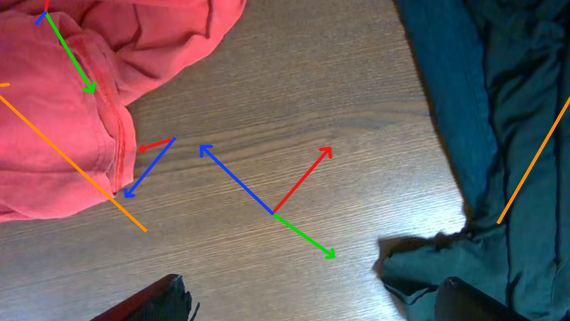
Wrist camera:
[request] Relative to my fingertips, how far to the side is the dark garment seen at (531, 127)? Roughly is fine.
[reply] Right by 8 inches.
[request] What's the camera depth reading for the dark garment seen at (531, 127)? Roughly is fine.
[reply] 11 inches.
